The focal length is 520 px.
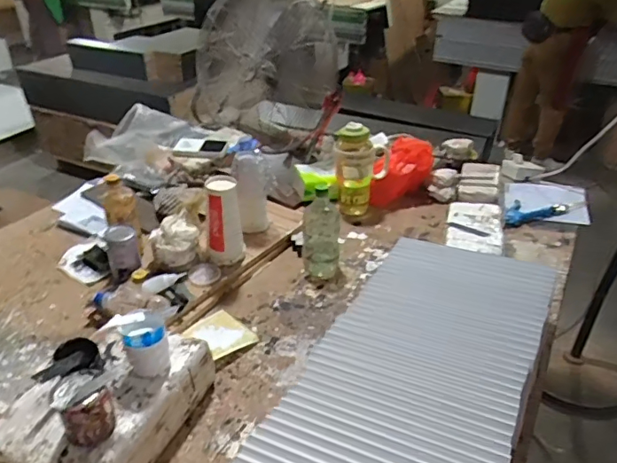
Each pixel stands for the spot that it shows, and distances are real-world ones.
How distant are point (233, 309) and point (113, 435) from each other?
0.37m

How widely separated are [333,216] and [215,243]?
24.2cm

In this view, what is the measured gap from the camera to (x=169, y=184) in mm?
1263

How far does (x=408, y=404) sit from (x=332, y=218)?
42.8 cm

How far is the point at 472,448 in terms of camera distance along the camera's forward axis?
0.62m

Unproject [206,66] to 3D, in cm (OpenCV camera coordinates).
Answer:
(-28.0, -45.2, 141.6)

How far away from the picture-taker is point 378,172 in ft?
4.13

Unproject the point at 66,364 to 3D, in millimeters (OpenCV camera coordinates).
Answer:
(-323, 178, 689)

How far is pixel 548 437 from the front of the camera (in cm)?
142.2

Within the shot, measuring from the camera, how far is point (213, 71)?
1.41 meters

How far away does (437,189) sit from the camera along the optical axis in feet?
4.21

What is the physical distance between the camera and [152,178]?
1277mm

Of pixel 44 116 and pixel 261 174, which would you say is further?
pixel 44 116

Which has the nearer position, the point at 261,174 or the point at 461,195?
the point at 261,174

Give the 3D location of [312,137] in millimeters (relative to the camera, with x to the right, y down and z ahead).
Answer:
(11, -257, 1423)

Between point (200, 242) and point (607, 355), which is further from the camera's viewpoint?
point (607, 355)

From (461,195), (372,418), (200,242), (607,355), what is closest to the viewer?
(372,418)

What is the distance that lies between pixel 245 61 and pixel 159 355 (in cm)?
81.8

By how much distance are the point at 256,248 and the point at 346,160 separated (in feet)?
0.99

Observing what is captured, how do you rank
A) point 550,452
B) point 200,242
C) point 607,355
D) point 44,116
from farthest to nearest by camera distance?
point 44,116
point 607,355
point 550,452
point 200,242

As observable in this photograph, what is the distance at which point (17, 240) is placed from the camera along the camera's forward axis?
1.11 meters

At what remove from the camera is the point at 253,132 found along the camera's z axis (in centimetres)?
155.5

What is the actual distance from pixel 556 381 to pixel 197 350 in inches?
48.50
